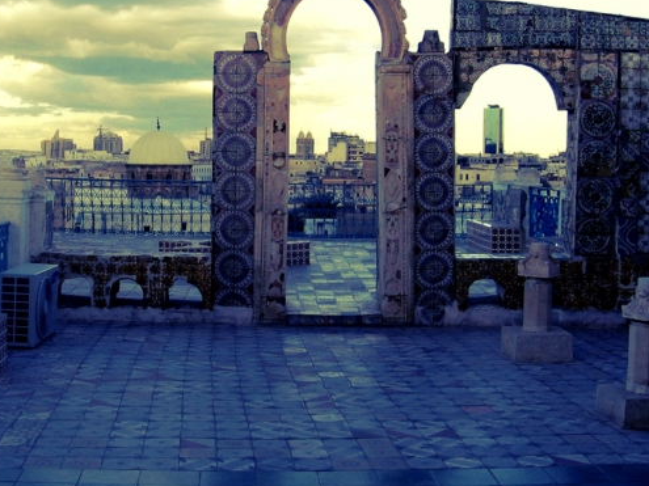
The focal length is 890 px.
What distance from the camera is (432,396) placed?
7.45m

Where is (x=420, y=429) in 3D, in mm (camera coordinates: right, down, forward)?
(685, 1339, 6527)

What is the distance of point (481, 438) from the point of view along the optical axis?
250 inches

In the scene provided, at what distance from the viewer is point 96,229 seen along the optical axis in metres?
17.2

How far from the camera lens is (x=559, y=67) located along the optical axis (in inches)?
412

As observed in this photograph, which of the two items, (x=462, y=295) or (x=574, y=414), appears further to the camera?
(x=462, y=295)

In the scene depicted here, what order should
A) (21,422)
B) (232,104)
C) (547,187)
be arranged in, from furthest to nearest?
(547,187) → (232,104) → (21,422)

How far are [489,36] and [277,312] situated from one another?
4029mm

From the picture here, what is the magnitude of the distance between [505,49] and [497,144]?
54.0 metres

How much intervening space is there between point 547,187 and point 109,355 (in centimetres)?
842

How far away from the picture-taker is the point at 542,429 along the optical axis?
663cm

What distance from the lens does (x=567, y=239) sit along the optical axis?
10.9 meters

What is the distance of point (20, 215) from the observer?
9741mm

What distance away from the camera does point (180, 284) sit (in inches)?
488

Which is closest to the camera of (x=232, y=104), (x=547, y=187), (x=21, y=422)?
(x=21, y=422)

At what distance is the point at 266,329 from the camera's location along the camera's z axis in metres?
10.2

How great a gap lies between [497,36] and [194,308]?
186 inches

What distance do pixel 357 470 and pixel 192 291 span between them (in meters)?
6.76

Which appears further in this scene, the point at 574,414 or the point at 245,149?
the point at 245,149

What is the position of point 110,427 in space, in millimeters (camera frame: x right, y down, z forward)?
(-1525, 1320, 6327)

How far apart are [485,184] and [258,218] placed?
25.6 feet

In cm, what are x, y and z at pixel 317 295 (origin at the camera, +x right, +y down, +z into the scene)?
(-9, 67, 1153)

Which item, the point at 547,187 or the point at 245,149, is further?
the point at 547,187
